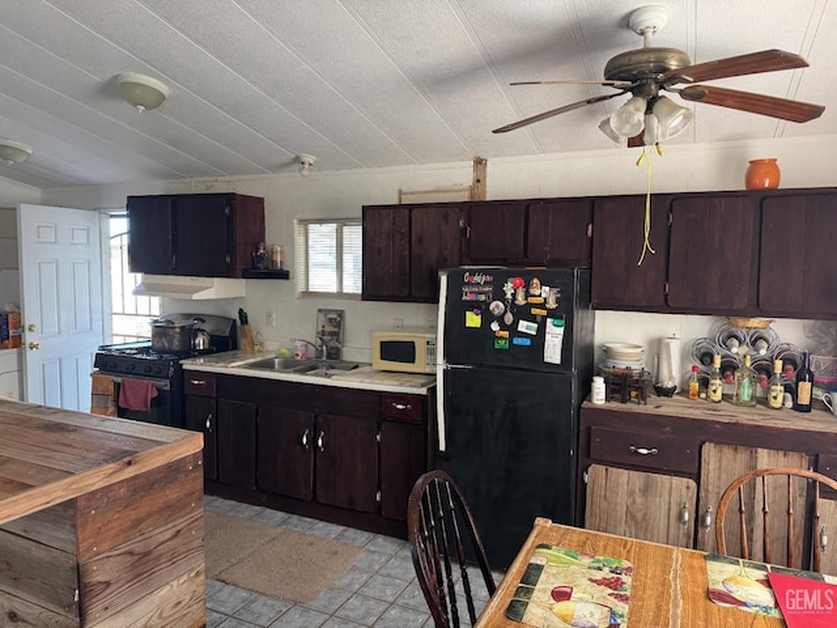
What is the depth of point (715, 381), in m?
3.049
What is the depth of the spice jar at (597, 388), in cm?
296.5
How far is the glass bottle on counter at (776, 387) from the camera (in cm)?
289.6
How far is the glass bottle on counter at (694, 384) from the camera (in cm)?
310.9
